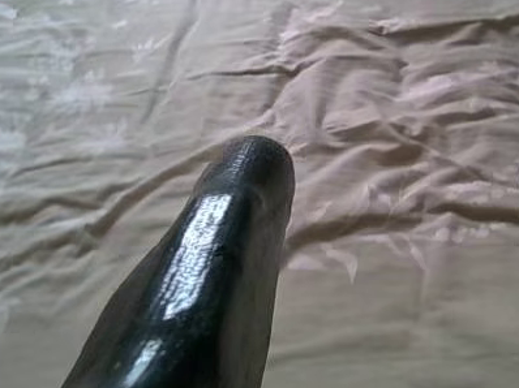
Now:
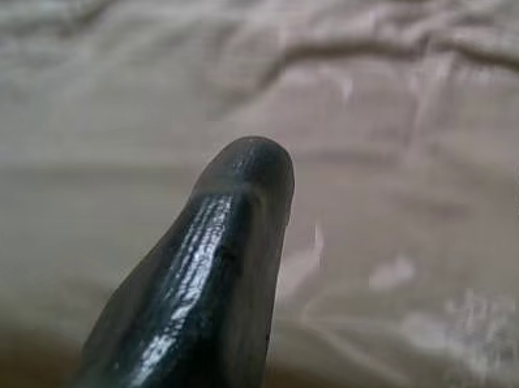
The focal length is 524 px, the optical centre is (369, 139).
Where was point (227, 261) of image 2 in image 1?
on the gripper
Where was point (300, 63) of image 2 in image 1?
[304, 247]
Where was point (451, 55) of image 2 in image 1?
[447, 215]
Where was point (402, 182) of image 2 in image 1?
[417, 365]
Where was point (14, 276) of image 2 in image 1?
out of view
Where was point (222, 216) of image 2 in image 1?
on the gripper
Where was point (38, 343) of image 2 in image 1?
out of view
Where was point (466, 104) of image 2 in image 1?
[468, 267]
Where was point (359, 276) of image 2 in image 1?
out of view
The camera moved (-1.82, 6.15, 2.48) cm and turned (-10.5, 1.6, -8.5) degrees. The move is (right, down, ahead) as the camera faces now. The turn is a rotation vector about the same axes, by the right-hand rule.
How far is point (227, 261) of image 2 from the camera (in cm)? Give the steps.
In image 1: it moves with the camera, so can't triangulate
Depth by eye ≈ 6.4 cm
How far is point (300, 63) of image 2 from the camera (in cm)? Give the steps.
In image 1: (304, 247)
Lens distortion: small
Corrected for the turn = (304, 247) rotated by (10.5, -1.6, 8.5) degrees = (282, 138)
Shift in y = 138 - 63 = 75 px
Pixels from centre = 138 - 139 = -1 px
Depth = (focal length × move down - pixels from centre × move ahead) / shift = (524 × 6.15 - (-1) × 2.48) / 75 = (3222.6 - (-2.48)) / 75 = 3225.08 / 75 = 43.0 cm
